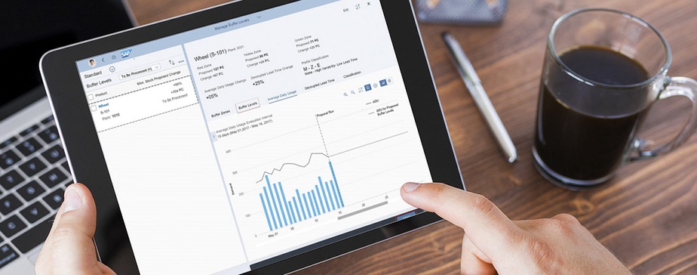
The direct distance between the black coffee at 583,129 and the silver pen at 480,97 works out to 0.115 m.
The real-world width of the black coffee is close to 0.074 m.
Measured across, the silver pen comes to 0.010 m.
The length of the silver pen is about 0.124 m.
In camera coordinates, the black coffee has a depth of 0.678 m.
